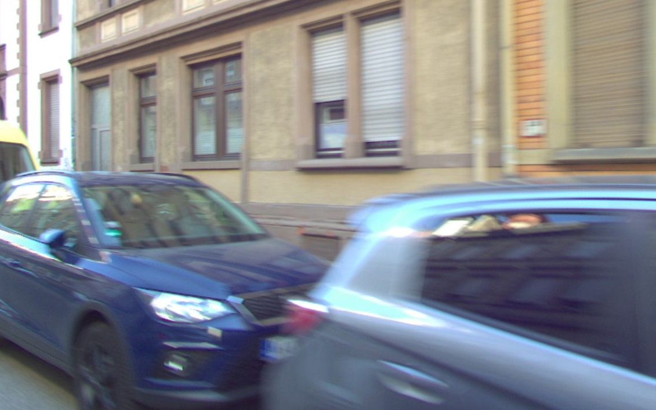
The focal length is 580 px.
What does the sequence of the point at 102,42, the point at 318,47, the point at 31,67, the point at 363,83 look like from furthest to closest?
1. the point at 31,67
2. the point at 102,42
3. the point at 318,47
4. the point at 363,83

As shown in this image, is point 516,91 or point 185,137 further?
point 185,137

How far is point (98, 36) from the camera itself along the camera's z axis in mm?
13236

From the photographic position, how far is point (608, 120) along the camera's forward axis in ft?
18.3

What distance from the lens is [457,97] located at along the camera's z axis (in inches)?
261

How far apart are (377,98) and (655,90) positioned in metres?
3.54

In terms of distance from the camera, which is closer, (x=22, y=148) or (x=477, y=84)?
(x=477, y=84)

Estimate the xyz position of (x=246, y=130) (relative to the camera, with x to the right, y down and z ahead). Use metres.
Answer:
(-1.47, -1.33, 10.57)

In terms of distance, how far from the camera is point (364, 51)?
778cm

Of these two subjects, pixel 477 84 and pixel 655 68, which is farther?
pixel 477 84

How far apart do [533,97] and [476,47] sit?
0.92m

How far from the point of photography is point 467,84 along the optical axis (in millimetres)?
6510

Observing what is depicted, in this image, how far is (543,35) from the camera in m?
5.80

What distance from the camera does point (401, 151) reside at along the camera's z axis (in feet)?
23.7

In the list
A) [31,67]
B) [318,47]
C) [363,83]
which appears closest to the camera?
[363,83]

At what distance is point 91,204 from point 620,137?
15.7ft

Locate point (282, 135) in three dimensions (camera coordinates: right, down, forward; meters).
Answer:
(-0.69, -1.04, 8.91)

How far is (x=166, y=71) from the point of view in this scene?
11.2m

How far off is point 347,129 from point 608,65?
3.77m

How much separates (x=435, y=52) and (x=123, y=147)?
26.2 ft

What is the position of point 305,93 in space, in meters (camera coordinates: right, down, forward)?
(-0.32, -1.61, 8.52)

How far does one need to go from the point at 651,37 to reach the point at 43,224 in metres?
5.45

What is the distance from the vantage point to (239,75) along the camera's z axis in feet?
34.8
